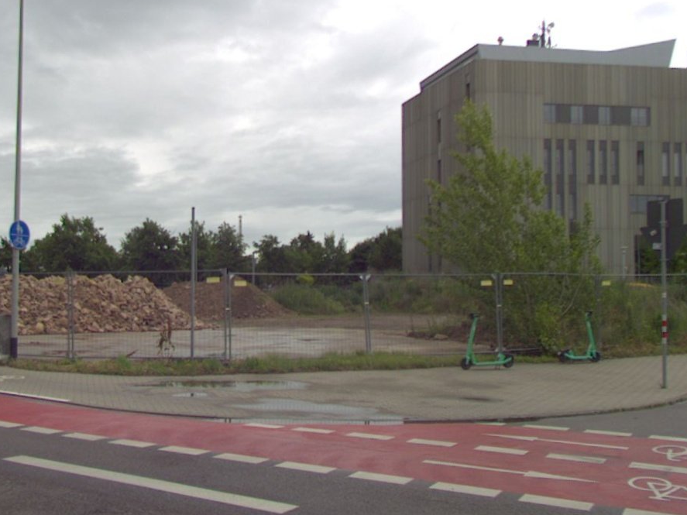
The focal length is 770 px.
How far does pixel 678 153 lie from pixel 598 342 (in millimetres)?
69869

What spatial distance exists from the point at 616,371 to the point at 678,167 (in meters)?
74.0

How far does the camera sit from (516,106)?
262 feet

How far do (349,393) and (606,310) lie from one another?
1201 centimetres

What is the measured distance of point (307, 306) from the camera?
5210cm

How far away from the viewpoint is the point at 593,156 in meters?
82.2

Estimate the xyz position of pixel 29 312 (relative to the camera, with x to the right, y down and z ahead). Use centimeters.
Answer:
(-1206, 205, 2815)

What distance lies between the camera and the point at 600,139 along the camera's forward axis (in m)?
82.6

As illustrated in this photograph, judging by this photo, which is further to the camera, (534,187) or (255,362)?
(534,187)

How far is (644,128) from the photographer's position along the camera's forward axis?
8401 cm

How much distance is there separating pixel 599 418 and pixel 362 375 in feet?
18.3

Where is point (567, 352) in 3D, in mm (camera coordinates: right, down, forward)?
(4896, 2109, 18762)

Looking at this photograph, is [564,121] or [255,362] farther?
[564,121]

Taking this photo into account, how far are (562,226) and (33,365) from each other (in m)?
14.3

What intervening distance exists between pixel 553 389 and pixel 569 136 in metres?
71.3

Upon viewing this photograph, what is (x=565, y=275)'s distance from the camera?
22854 mm

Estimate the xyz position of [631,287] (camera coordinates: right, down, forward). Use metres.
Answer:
(8.62, 0.93, 26.09)

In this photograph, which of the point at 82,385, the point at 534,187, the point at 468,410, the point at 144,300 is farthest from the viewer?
the point at 144,300

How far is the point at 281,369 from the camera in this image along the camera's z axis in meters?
15.6

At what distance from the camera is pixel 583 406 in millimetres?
11871

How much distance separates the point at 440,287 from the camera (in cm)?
5749

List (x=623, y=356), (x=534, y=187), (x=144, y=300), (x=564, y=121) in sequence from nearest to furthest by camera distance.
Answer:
(x=623, y=356) → (x=534, y=187) → (x=144, y=300) → (x=564, y=121)

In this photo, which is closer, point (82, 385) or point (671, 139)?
point (82, 385)
